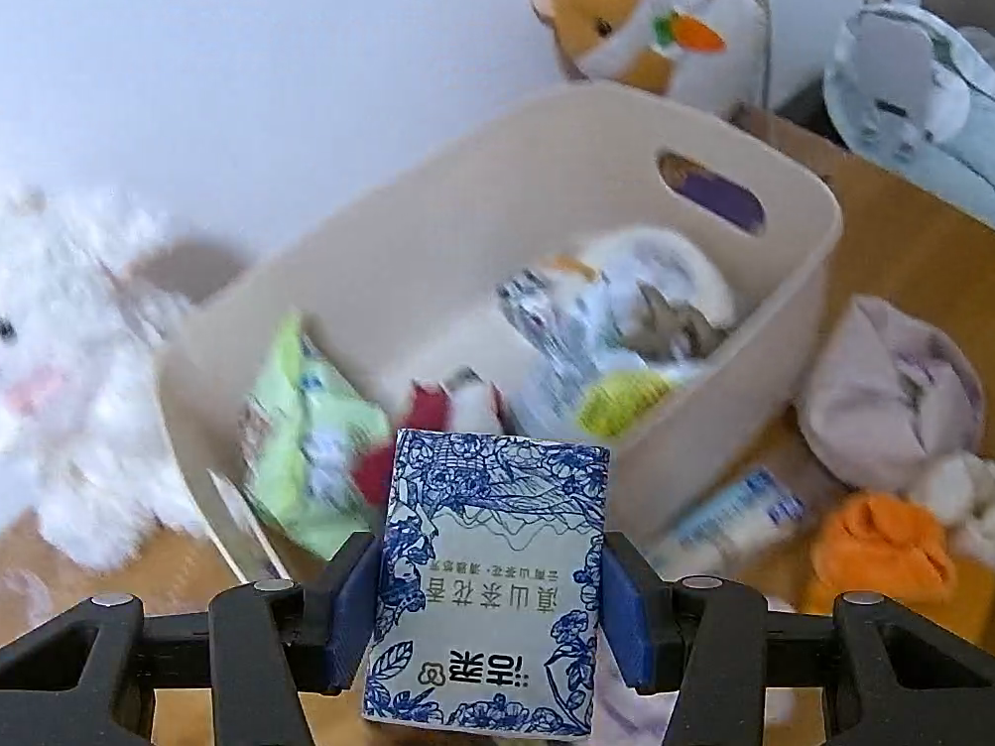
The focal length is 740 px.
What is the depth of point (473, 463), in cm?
13.6
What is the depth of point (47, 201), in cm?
32.4
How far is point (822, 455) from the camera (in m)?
0.33
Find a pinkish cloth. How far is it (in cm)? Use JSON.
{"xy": [888, 400], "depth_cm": 30.8}
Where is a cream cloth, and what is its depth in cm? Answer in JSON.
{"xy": [982, 504], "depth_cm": 27.8}
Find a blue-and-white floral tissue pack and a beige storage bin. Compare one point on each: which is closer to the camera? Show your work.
Blue-and-white floral tissue pack: pixel (489, 583), depth ≈ 12.9 cm
Beige storage bin: pixel (779, 191), depth ≈ 34.0 cm
Compare the depths: 12.9 < 34.0
Closer: blue-and-white floral tissue pack
